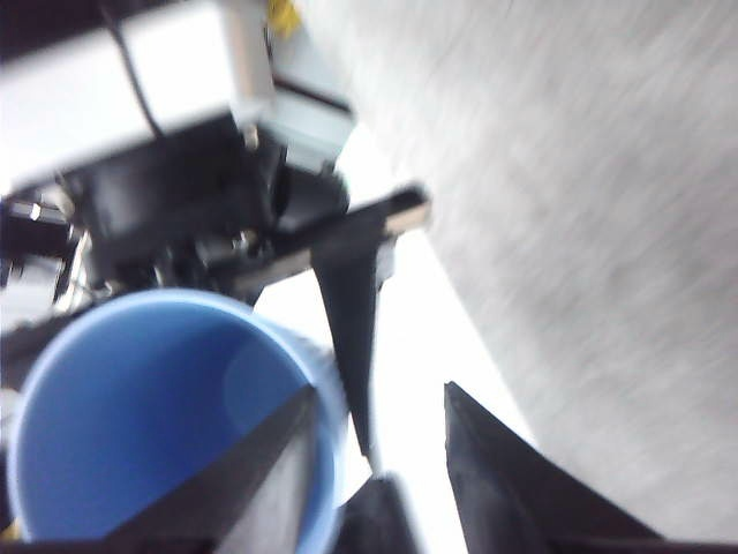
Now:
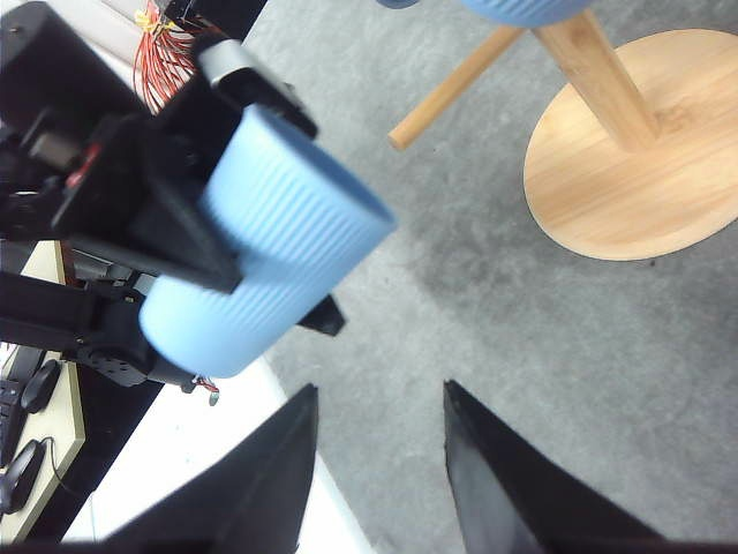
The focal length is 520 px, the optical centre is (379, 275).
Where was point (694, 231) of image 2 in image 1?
out of view
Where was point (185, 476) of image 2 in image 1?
[321, 333]
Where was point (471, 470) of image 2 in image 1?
on the gripper
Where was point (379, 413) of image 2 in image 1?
[558, 307]
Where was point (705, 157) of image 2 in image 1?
out of view
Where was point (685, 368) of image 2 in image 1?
out of view
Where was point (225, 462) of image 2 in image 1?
on the gripper
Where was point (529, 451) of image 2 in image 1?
on the gripper
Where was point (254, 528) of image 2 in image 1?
on the gripper
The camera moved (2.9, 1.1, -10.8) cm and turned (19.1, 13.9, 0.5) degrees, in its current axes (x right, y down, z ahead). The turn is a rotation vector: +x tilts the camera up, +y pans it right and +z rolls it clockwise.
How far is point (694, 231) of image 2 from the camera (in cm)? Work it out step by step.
In image 1: out of view, so can't triangulate
Estimated depth ~ 27.9 cm
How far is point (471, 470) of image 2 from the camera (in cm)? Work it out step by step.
In image 1: it moves with the camera, so can't triangulate
Estimated depth ~ 9.7 cm
